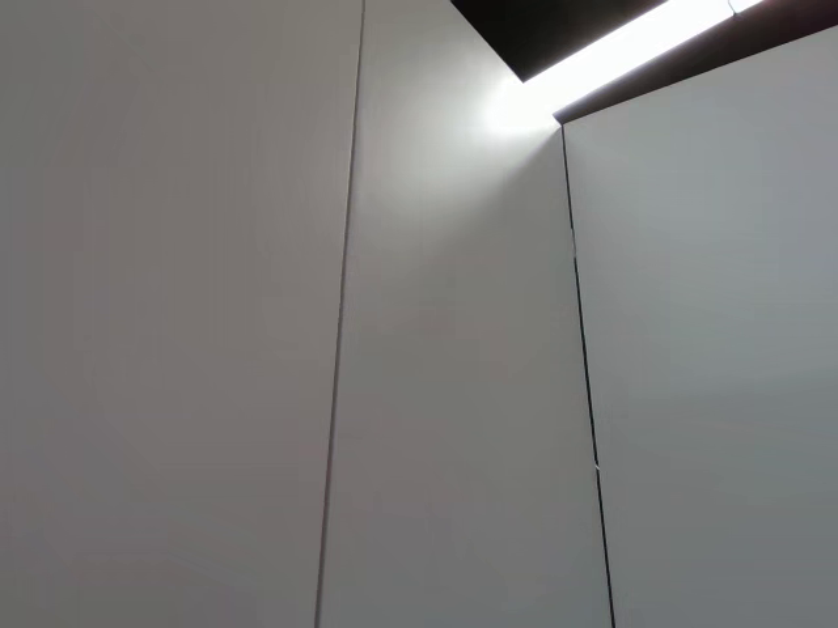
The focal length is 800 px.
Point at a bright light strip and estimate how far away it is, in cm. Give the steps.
Pixel: (644, 45)
Opposite edges: (618, 29), (638, 66)
Size in the image = √((638 − 618)² + (66 − 29)²) = 42 px
Physical size ≈ 15.1 cm
Distance = focal length × physical size / size in the image = 800 × 15.1 / 42 = 287.6 cm
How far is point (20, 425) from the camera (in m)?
0.379
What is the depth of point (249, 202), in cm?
55.2
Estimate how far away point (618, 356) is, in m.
0.983
